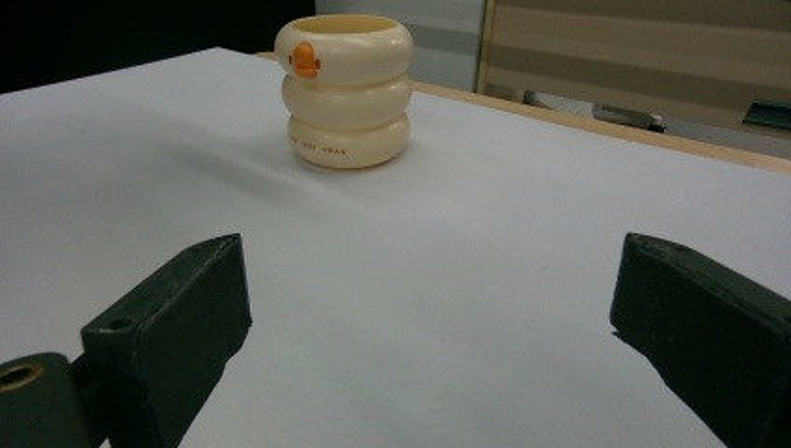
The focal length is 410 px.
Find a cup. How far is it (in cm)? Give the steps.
Position in the image: (346, 88)
Edge pixels: (282, 92), (411, 92)
Size in pixels = 411 - 282 = 129 px
Real size: about 9.7 cm
Distance from the camera = focal length * real size / size in pixels = 410 * 9.7 / 129 = 30.8 cm
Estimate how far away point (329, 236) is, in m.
0.25
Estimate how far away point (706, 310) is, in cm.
7.0
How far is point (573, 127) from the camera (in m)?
0.40
